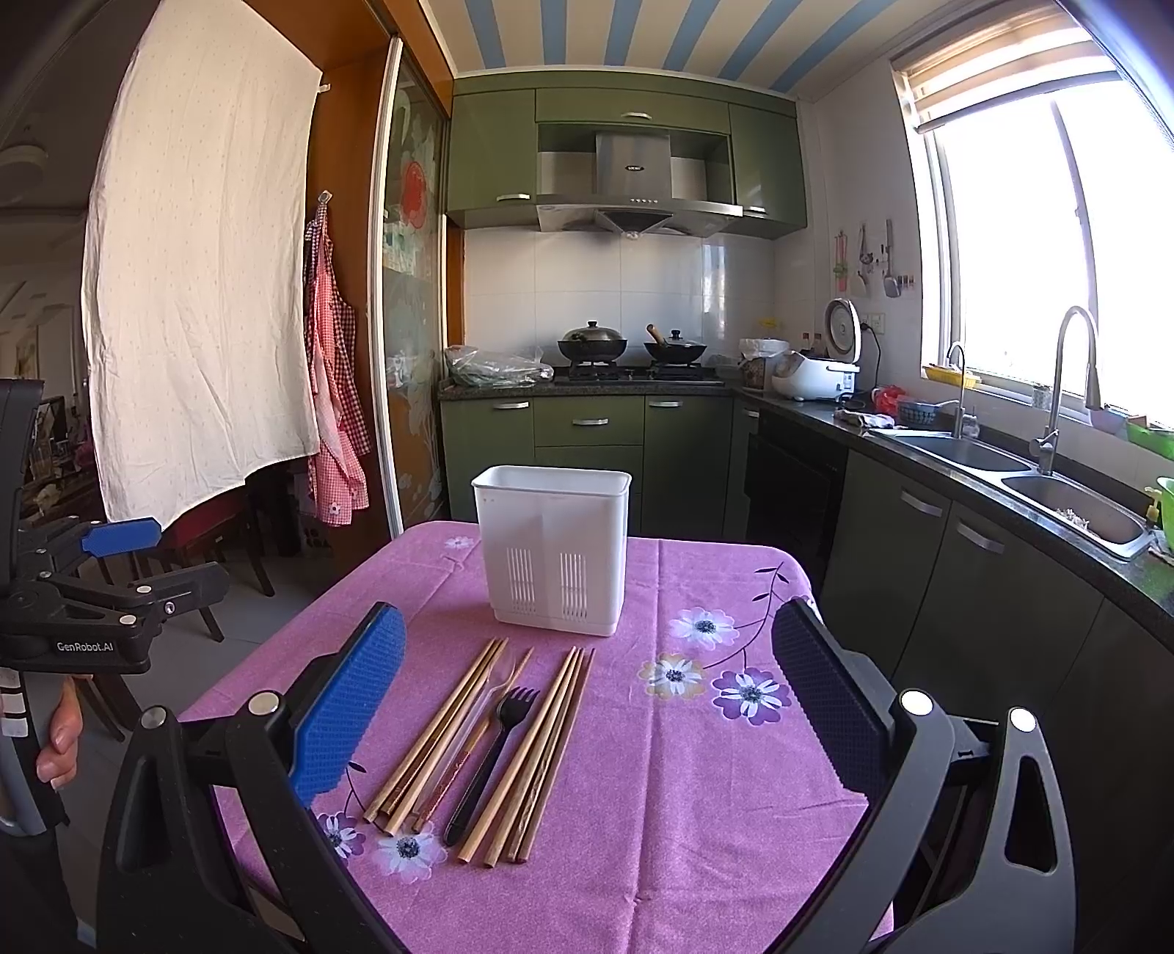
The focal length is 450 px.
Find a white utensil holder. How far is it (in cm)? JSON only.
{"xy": [554, 551], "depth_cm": 41.1}
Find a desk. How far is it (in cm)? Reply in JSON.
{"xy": [697, 808], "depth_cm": 24.2}
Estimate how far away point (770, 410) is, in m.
1.483
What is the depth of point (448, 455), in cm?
190.4
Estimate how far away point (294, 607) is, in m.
1.581
